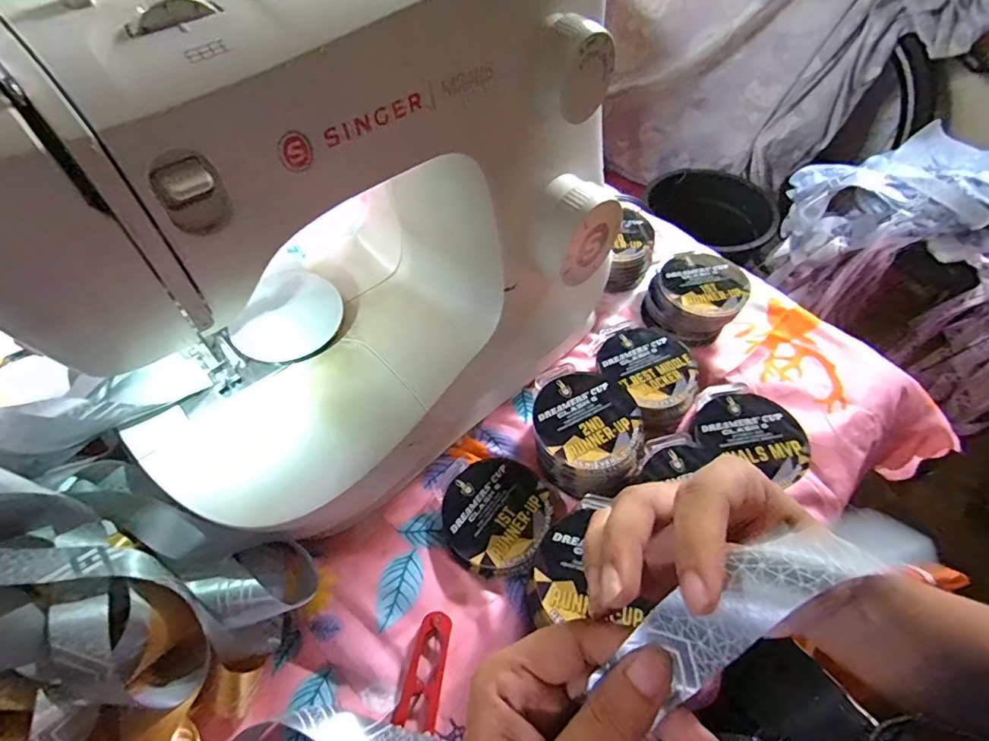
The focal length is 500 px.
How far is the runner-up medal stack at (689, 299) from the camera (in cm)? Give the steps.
Endpoints: (654, 275), (736, 317)
Physical size ≈ 8.1 cm
Size in the image = √((736 − 654)² + (317 − 275)²) = 92 px
Depth = focal length × physical size / size in the image = 500 × 8.1 / 92 = 44.0 cm
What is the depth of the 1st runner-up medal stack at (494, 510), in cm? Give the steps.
Endpoints: (523, 464), (465, 567)
Physical size ≈ 8.3 cm
Size in the image = √((523 − 465)² + (567 − 464)²) = 118 px
Depth = focal length × physical size / size in the image = 500 × 8.3 / 118 = 35.2 cm
